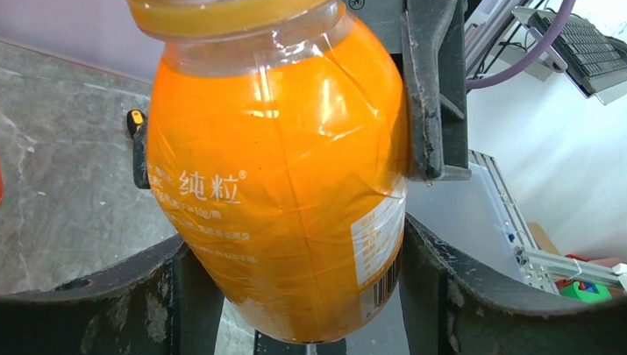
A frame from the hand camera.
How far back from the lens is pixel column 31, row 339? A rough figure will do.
3 centimetres.

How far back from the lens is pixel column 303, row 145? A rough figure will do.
8 centimetres.

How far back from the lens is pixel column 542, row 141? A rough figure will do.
110 centimetres.

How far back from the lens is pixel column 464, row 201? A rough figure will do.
80 centimetres.

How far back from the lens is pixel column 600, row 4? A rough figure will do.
79 centimetres.

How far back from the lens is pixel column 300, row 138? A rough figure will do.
8 centimetres.

